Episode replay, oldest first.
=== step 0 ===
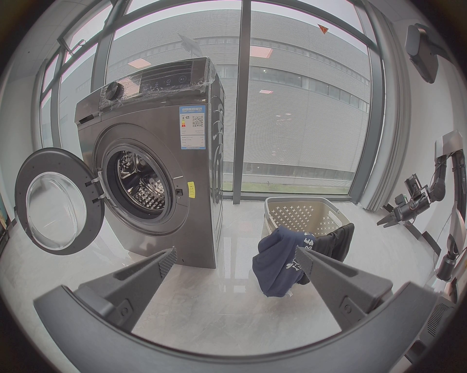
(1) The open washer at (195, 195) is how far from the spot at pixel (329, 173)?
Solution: My estimate is 143.8 centimeters.
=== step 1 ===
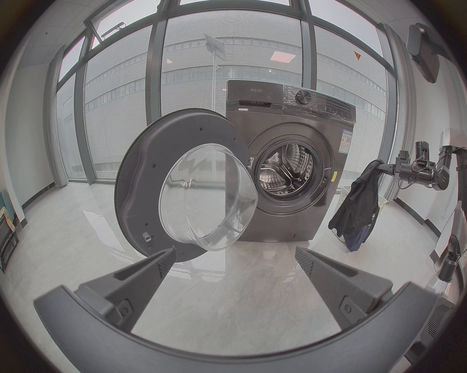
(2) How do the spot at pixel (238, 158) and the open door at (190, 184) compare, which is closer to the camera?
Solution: The open door at (190, 184).
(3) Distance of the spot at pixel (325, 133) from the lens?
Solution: About 43.7 centimeters.
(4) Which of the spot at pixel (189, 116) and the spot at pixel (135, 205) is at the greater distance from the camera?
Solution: The spot at pixel (189, 116) is the farther one.
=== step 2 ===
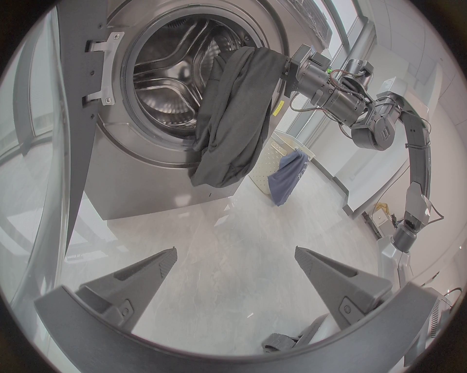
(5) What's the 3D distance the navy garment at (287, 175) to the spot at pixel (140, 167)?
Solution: That's roughly 63.4 centimeters.
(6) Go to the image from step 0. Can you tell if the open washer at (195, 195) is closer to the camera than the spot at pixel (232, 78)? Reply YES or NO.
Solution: YES
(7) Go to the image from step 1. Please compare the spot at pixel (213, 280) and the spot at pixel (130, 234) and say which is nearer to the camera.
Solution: The spot at pixel (130, 234) is nearer.
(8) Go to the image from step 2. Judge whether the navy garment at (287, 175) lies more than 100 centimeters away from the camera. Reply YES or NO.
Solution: NO
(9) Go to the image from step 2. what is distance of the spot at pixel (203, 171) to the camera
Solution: It's roughly 34.3 centimeters from the lens.
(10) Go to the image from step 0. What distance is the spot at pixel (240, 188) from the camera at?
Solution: Its depth is about 108.1 centimeters.
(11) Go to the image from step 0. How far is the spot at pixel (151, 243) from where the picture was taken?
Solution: Around 50.5 centimeters.
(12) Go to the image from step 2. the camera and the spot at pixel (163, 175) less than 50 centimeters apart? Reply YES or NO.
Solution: YES
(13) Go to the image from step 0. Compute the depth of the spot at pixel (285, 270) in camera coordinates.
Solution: 37.2 centimeters from the camera.
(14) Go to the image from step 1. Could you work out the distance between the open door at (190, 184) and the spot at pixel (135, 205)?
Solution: I get 11.9 centimeters.
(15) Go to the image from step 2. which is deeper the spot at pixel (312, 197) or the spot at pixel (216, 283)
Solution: Probably the spot at pixel (312, 197).
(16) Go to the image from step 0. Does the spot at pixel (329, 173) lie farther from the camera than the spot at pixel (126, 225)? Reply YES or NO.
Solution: YES
